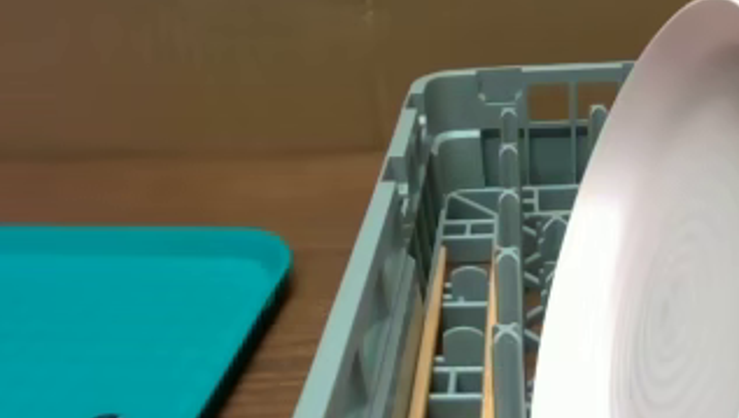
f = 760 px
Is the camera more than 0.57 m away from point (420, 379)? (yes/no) no
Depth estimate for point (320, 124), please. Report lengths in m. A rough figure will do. As far as I can tell, point (320, 124) is 0.66 m from the camera.
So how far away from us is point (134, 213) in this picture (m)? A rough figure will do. From where the picture was taken, point (134, 213) is about 0.61 m away.
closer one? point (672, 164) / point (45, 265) For point (672, 164) versus point (45, 265), closer to the camera is point (672, 164).
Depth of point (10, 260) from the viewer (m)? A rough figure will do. Point (10, 260) has a depth from the camera of 0.56 m.
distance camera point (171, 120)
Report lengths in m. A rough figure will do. In this image, the depth of point (171, 120) is roughly 0.69 m.
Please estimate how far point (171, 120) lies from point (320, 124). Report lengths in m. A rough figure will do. The distance of point (171, 120) from point (320, 124) is about 0.13 m.
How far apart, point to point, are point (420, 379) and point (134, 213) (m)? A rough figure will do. The actual distance between point (420, 379) and point (134, 213) is close to 0.34 m.
